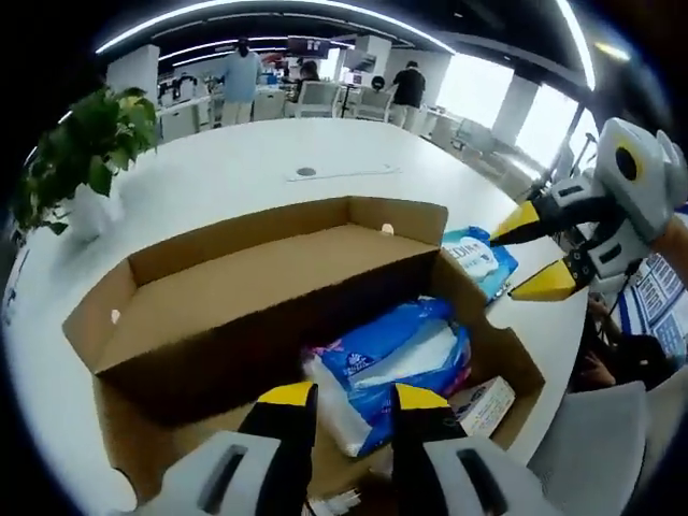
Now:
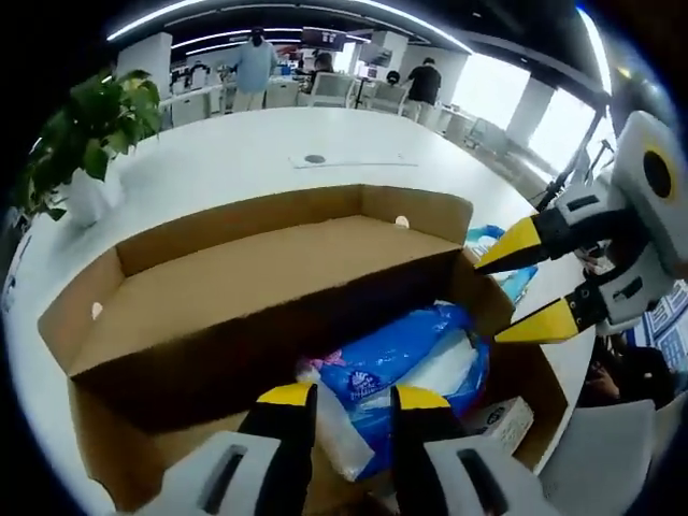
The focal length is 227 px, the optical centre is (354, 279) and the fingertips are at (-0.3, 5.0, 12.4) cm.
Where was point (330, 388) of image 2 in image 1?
[329, 369]
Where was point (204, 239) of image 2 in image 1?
[210, 251]
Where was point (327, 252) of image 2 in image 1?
[323, 257]
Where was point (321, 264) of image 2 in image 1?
[320, 268]
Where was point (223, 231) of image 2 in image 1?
[228, 243]
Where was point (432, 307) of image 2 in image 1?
[416, 302]
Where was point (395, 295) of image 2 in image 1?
[383, 290]
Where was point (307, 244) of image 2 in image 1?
[306, 252]
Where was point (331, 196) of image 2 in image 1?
[322, 208]
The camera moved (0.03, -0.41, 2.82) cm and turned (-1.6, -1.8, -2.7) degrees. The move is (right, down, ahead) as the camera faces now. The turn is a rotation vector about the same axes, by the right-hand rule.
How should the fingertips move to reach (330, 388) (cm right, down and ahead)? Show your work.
In image 1: (329, 369)
Lens distortion: too large to triangulate
Estimated depth ~ 11.8 cm
Right of the camera ~ -1.4 cm
Down from the camera ~ 6.2 cm
Offset = (right, down, depth) - fingertips = (-1.4, 6.2, 11.8) - (-0.3, 5.0, 12.4) = (-1.1, 1.2, -0.6) cm
Is that point where the fingertips would close? maybe
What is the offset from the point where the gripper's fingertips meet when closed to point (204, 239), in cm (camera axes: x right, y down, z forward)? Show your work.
In image 1: (210, 251)
Lens distortion: too large to triangulate
Estimated depth ~ 18.8 cm
Right of the camera ~ -15.0 cm
Down from the camera ~ -4.1 cm
Offset = (right, down, depth) - fingertips = (-15.0, -4.1, 18.8) - (-0.3, 5.0, 12.4) = (-14.7, -9.1, 6.4) cm
Is that point where the fingertips would close? no
